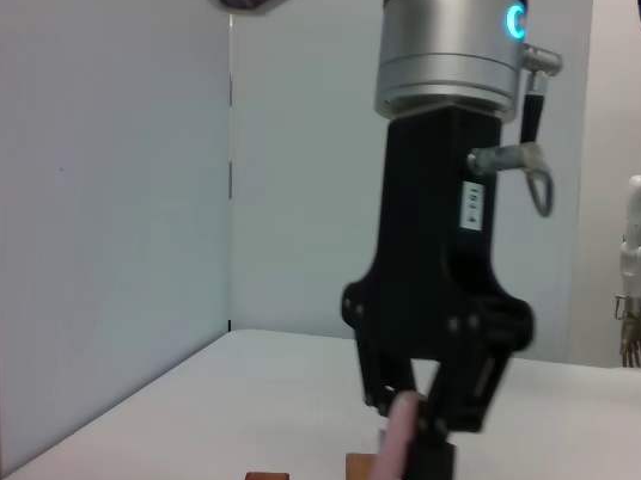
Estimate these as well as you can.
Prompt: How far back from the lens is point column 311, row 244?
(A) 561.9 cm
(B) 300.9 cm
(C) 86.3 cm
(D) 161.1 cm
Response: (C)

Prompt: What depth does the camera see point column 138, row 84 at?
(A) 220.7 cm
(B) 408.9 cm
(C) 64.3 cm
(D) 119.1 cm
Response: (C)

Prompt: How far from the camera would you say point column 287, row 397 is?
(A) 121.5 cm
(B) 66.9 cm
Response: (B)

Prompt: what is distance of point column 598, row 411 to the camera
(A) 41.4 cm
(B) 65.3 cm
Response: (B)

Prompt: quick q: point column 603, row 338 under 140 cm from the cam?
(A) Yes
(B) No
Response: (B)

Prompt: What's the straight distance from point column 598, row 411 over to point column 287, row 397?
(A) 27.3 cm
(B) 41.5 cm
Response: (A)

